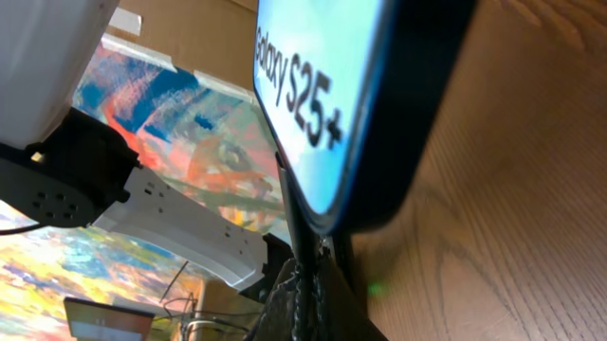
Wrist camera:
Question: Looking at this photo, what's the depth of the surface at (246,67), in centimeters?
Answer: 81.3cm

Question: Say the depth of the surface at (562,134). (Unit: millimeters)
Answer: 268mm

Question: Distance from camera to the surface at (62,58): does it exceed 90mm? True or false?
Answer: true

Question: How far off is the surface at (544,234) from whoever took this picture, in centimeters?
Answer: 25.7cm

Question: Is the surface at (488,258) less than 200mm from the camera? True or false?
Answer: false

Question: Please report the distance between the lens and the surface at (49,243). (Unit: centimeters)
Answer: 131.6cm

